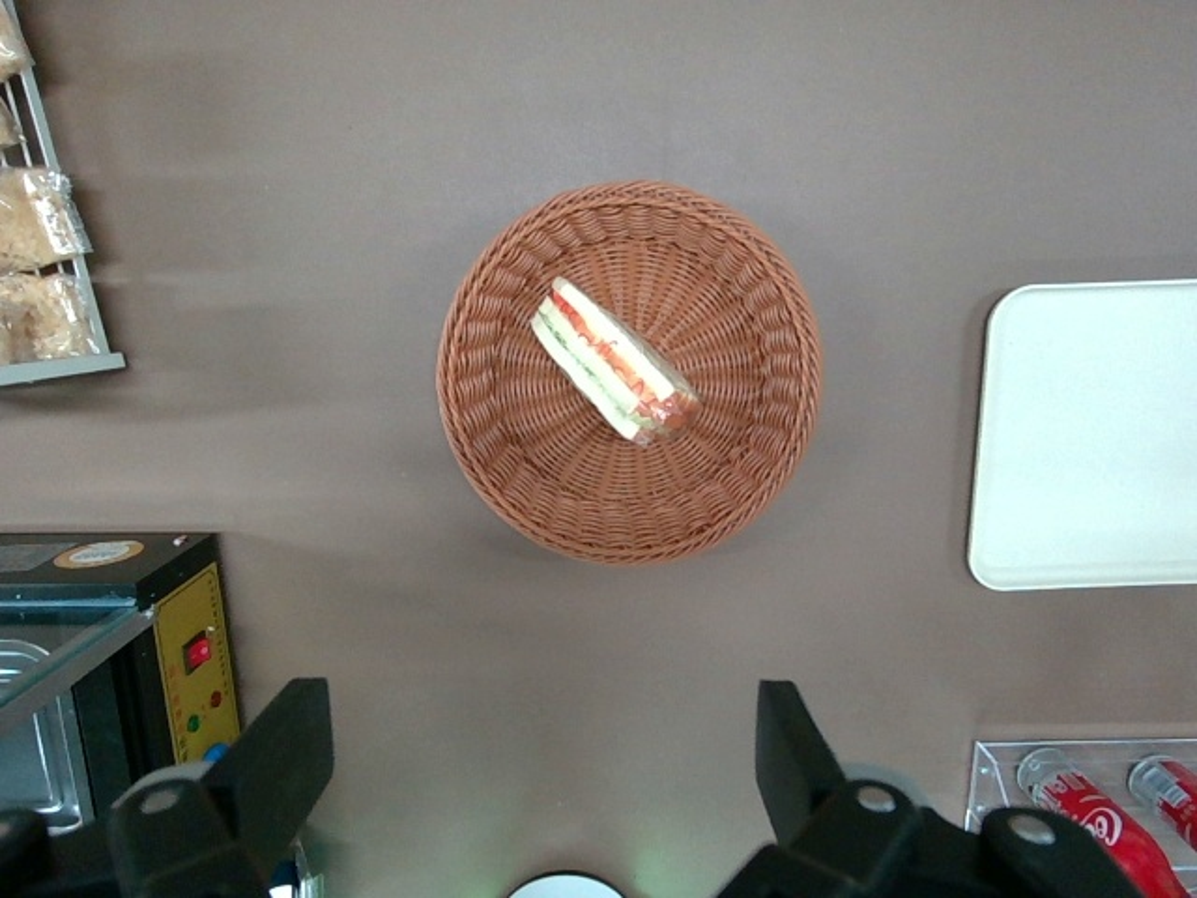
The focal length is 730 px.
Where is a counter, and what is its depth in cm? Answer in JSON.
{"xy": [374, 189], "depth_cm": 57.4}
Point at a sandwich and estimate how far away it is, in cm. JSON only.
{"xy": [614, 360], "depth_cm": 50.5}
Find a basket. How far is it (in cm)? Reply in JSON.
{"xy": [749, 470], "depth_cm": 59.0}
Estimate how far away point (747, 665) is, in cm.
66.7
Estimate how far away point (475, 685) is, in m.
0.672
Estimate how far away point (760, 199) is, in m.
0.575
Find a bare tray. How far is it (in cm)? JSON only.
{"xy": [1095, 442], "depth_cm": 61.9}
